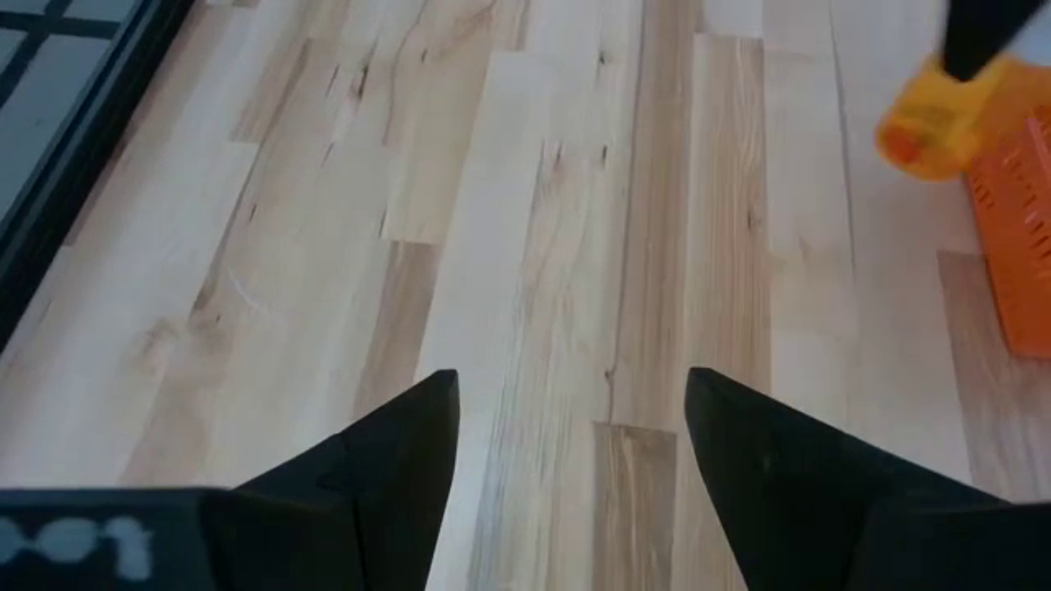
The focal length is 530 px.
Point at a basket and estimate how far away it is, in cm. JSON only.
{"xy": [1009, 174], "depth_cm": 25.8}
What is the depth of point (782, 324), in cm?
27.0
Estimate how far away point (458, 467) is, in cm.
25.0
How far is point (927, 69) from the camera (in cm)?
19.9
